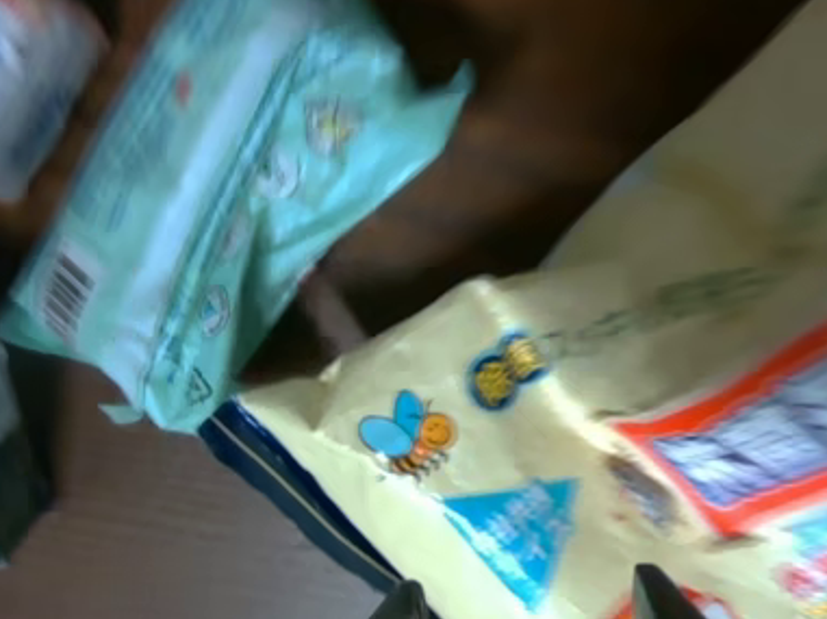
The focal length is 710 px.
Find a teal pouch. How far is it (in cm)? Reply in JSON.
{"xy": [276, 127], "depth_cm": 14.2}
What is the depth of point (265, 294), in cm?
16.6
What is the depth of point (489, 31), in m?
0.170
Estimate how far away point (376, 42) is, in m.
0.139
